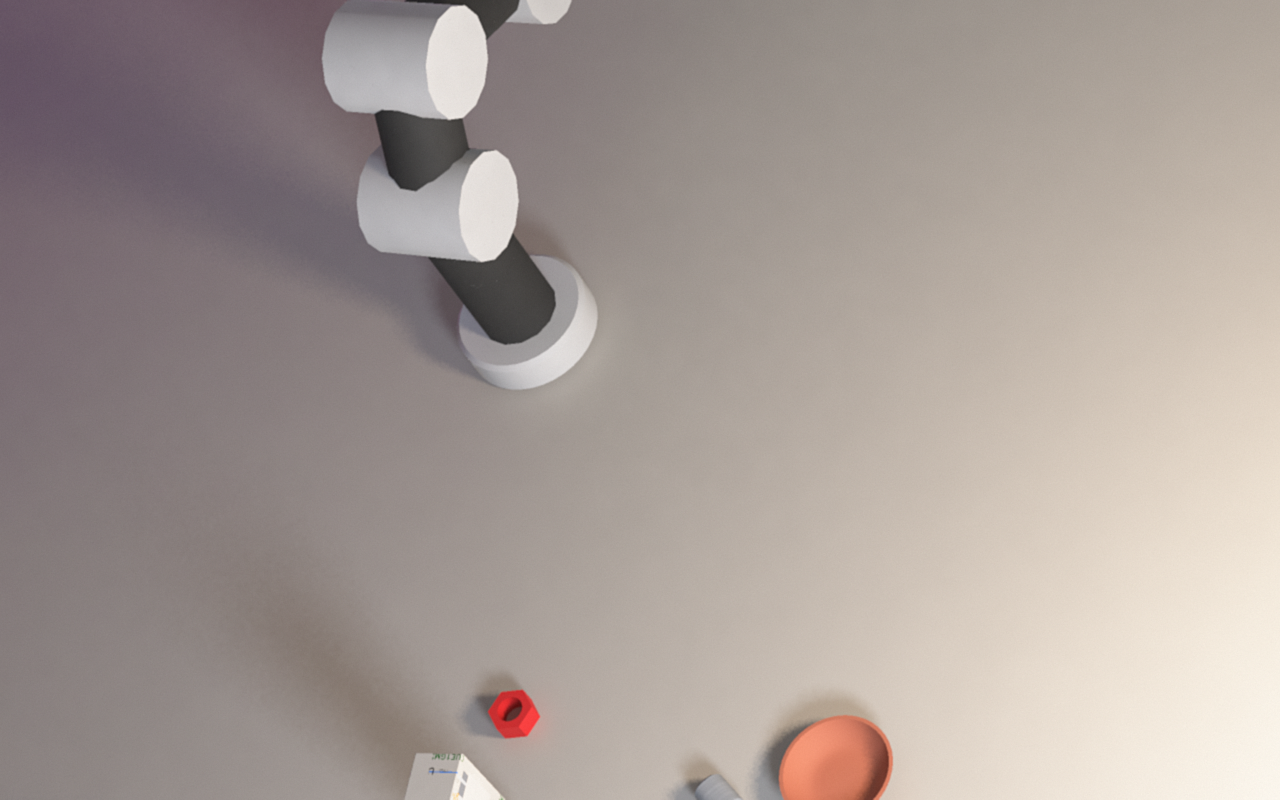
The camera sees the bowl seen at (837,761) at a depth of 267 cm.
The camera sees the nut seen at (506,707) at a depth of 280 cm.
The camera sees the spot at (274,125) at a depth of 324 cm.
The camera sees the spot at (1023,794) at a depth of 260 cm.
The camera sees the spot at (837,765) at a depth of 267 cm.
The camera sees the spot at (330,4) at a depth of 329 cm.
